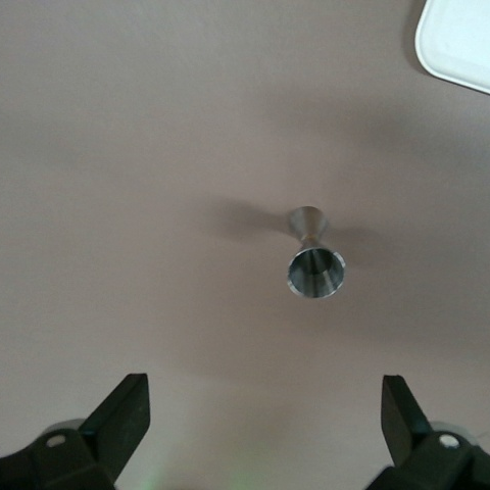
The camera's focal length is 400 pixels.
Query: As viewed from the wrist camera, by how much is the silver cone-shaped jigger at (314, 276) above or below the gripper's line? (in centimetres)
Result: You need 2.3 centimeters up.
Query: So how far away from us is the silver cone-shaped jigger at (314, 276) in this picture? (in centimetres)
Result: Maybe 34.8 centimeters.
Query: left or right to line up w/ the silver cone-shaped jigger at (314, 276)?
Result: My answer: right.
